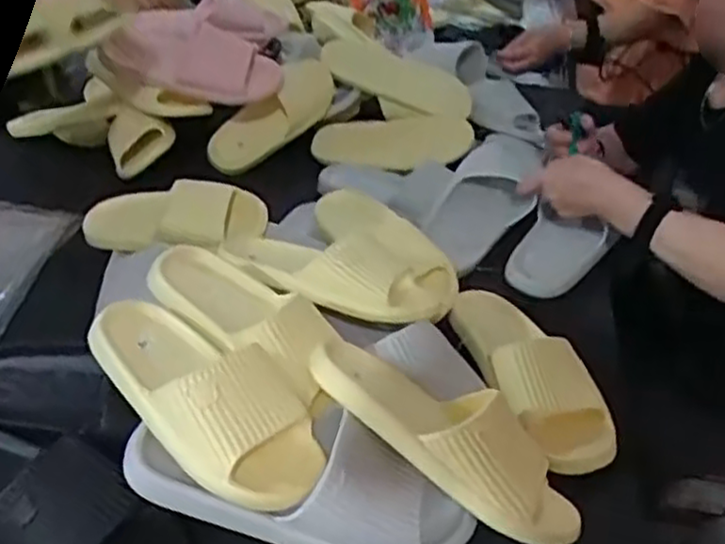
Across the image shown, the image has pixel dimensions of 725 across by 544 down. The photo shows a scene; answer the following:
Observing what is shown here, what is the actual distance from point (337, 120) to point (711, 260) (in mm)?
765

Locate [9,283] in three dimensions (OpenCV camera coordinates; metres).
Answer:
(-0.411, 0.014, 0.859)

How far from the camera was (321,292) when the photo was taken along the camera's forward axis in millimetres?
776

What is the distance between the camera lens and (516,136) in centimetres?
130.7

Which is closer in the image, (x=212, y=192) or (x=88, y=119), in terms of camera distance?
(x=212, y=192)

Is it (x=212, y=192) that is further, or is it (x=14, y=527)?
(x=212, y=192)

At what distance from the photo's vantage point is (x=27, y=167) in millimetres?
1252

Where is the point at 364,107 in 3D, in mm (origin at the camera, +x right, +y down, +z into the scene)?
(4, -302, 1354)

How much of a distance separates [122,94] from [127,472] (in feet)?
2.601

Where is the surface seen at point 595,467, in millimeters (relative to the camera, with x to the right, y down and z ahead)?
(217, 182, 687)

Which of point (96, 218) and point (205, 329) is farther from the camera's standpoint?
point (96, 218)

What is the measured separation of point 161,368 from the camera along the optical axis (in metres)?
0.651

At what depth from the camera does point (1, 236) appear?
3.207 feet

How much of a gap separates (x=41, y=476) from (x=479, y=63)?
1137 millimetres

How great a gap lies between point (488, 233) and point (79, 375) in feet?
2.340

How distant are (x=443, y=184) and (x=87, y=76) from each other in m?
0.673

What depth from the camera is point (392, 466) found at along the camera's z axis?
60.8 centimetres

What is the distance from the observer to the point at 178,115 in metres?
1.184

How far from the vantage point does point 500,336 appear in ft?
2.676

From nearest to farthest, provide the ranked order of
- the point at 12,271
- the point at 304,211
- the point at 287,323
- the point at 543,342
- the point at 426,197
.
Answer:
the point at 287,323, the point at 543,342, the point at 12,271, the point at 304,211, the point at 426,197

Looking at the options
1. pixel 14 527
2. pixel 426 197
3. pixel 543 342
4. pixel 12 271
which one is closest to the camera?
pixel 14 527

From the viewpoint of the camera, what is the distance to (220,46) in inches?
47.38

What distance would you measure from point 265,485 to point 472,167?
2.798ft
